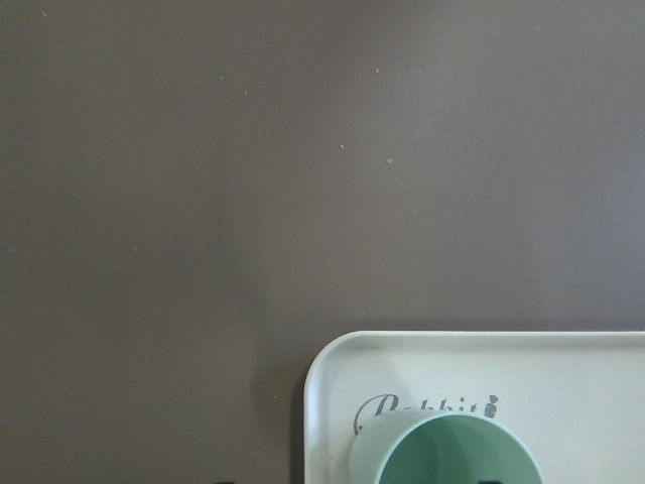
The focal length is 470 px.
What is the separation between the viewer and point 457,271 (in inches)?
11.42

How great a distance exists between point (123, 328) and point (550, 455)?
25.6 centimetres

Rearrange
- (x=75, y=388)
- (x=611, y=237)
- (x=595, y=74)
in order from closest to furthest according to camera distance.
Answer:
(x=75, y=388)
(x=611, y=237)
(x=595, y=74)

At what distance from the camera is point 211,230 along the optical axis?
271 mm

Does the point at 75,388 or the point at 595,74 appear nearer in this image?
the point at 75,388

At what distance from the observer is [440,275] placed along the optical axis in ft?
0.945

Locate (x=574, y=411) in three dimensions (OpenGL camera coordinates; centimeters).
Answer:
(15.3, -10.1, -28.4)

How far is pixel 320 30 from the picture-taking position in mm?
307

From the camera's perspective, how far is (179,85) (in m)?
0.285

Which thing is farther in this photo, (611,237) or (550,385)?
(611,237)

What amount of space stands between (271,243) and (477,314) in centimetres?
13.2

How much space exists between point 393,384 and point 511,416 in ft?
0.244

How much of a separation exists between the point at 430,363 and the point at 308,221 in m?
0.110

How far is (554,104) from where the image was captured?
0.326 m

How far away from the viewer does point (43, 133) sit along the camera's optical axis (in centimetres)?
26.6

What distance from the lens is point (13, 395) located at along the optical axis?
9.39 inches

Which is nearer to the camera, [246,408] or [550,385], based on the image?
[246,408]

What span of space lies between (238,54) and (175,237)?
0.122m

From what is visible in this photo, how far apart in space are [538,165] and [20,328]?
1.069 ft

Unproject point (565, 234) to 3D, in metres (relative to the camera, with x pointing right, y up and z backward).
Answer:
(0.159, 0.007, -0.307)

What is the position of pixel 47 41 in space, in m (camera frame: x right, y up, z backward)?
(-0.163, 0.120, -0.277)

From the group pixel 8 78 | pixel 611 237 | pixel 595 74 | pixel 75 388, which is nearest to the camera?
pixel 75 388

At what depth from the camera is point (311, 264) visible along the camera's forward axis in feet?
0.907
